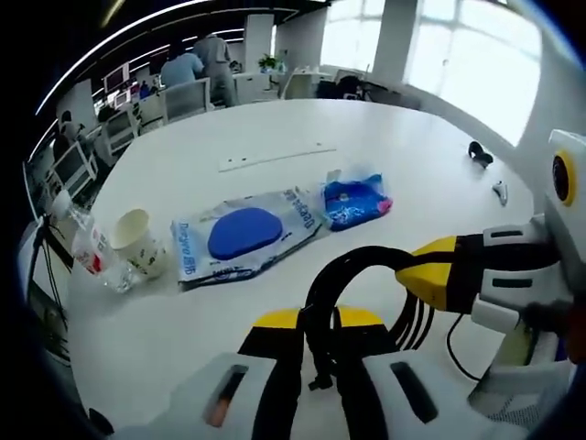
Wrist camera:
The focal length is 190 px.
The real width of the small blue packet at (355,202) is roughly 0.075 m.
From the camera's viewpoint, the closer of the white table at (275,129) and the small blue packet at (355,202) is the small blue packet.
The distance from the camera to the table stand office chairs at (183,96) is 1.072 m.
